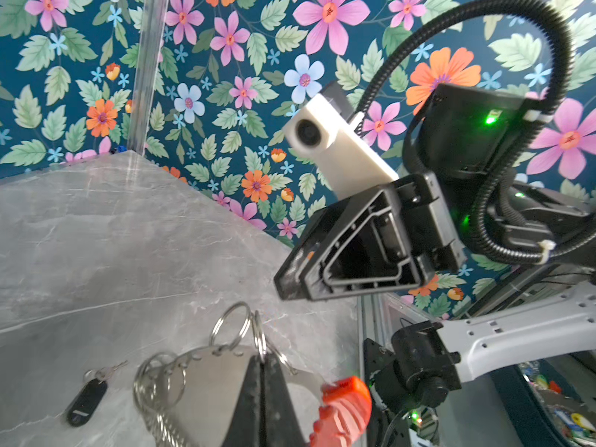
Prompt: Would you say point x=333, y=109 is behind point x=138, y=301, depth-wise, from the camera's view? (Y/N)
Response: N.

Prompt: what is distance between point x=138, y=301 and point x=525, y=77
Use inches.
Response: About 29.8 in.

Prompt: Distance between point x=440, y=312 and point x=82, y=72 please
Use inches.
Response: That's roughly 39.9 in.

Prompt: Is point x=430, y=427 in excess of 9 in from the lens? (Y/N)
Response: Y.

Prompt: Depth of point x=180, y=309 from the viewer (inches)?
Response: It's roughly 14.8 in from the lens.

Prompt: What's the depth to point x=82, y=72 (inches)?
Response: Close to 18.0 in.

